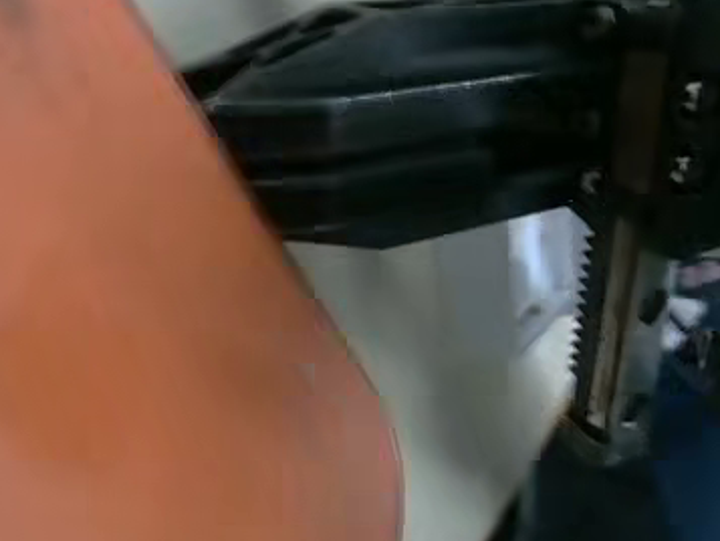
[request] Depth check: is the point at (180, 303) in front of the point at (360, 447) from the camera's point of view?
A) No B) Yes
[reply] B) Yes
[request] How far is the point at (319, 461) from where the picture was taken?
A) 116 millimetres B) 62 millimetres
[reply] A) 116 millimetres
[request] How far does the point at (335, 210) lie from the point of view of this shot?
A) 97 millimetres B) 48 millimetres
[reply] A) 97 millimetres
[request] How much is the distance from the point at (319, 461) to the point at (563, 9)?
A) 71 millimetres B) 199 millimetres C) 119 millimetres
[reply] A) 71 millimetres
